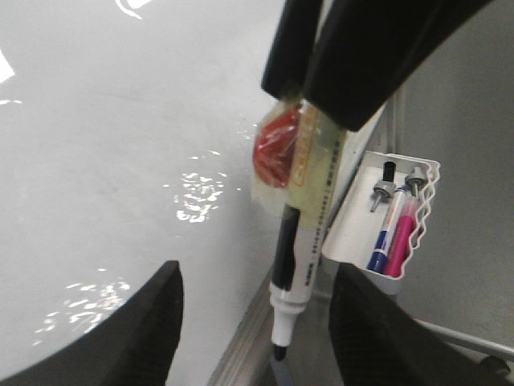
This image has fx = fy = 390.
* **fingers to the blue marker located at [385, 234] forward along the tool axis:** 11.7 in.
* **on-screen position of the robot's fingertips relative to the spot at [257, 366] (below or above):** Above.
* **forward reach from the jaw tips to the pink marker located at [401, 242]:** 11.1 in.
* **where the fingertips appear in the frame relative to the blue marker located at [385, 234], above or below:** Below.
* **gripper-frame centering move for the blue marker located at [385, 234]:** Right 5.8 in / down 5.7 in.
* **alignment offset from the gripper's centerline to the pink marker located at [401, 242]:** Right 6.3 in / down 5.8 in.
